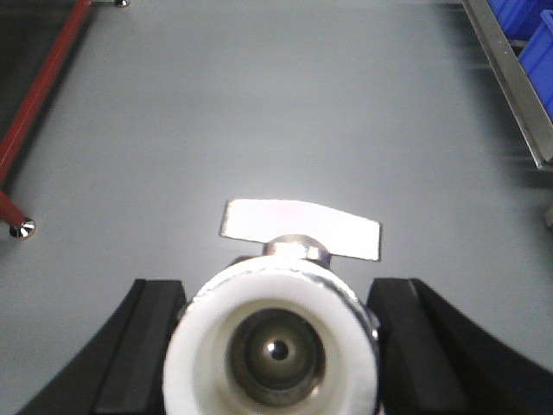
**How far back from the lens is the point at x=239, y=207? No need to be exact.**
20 centimeters

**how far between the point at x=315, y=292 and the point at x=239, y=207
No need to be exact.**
11 centimeters

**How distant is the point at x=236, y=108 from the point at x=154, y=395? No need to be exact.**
160 centimeters

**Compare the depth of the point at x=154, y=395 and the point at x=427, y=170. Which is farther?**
the point at x=427, y=170

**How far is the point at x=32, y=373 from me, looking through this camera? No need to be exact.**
114 centimeters

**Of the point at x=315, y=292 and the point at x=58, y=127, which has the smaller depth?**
the point at x=315, y=292

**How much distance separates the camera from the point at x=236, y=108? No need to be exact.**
164 centimeters

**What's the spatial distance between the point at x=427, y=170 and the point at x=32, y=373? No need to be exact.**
134 centimeters

